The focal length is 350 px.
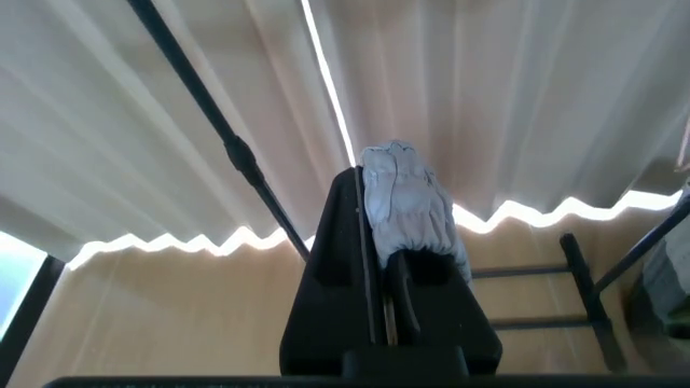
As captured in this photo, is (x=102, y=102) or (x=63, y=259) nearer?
(x=102, y=102)

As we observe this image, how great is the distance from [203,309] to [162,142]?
0.675 metres

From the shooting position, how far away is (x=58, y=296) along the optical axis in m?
1.445

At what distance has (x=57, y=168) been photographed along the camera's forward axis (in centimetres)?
98.3

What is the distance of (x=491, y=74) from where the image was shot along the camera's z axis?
2.259 feet

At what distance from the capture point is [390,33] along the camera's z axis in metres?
0.632

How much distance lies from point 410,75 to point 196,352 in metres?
1.124

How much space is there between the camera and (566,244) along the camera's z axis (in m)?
1.054

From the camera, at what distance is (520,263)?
3.495ft

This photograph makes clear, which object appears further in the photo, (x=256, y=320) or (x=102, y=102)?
(x=256, y=320)

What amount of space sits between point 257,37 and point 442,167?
555mm

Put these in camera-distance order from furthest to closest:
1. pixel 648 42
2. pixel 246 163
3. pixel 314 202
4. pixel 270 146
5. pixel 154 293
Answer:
pixel 154 293
pixel 314 202
pixel 270 146
pixel 648 42
pixel 246 163

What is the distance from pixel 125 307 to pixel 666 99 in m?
1.768

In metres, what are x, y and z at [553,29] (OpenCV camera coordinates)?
(0.376, -0.287, 0.613)

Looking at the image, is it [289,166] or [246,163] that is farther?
[289,166]

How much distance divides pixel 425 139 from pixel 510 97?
203mm

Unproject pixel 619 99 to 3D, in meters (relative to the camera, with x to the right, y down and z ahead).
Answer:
(0.585, -0.194, 0.727)

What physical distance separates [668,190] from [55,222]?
198.0 centimetres

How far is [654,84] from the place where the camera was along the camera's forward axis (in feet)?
2.284

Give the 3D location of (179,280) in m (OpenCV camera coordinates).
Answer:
(-0.625, 0.344, 1.353)

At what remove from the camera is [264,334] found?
116.8cm

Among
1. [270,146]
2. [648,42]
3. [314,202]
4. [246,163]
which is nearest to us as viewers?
[246,163]

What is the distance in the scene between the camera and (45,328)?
138.1 centimetres
